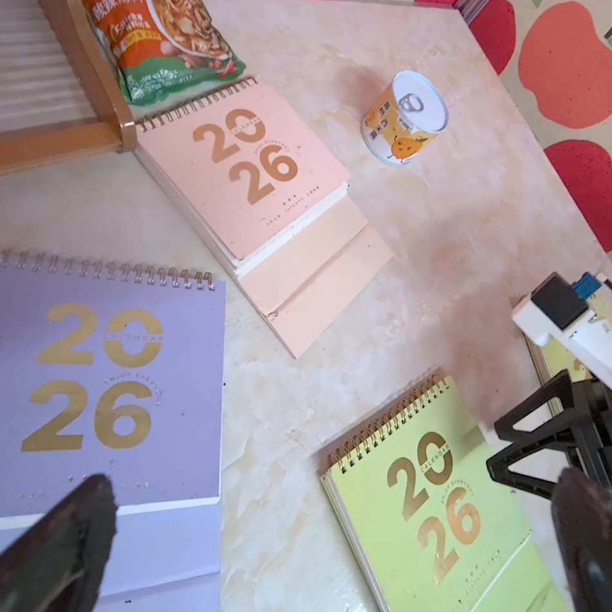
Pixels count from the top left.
* **the small can at pixel x=408, y=115 long side:** 9 centimeters
* **farther of the yellow-green calendar and the small can at pixel x=408, y=115:** the small can
* **grip width for the small can at pixel x=408, y=115:** 7 centimeters
